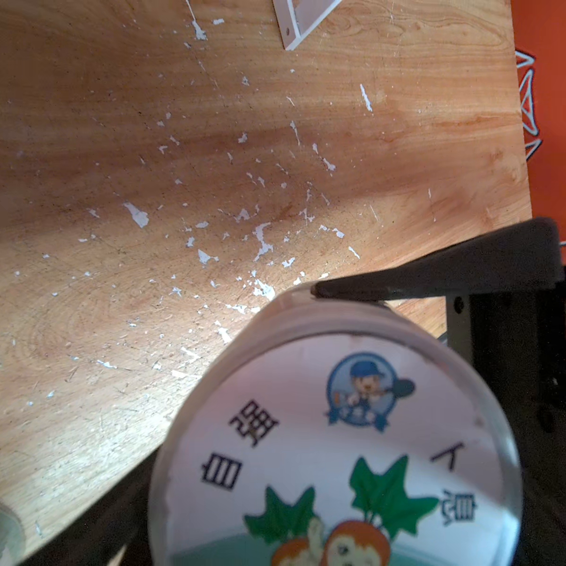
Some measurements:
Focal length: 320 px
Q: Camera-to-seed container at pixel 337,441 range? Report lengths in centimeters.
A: Maybe 6 centimetres.
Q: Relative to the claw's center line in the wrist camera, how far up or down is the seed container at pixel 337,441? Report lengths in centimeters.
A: Estimate: 3 centimetres up.
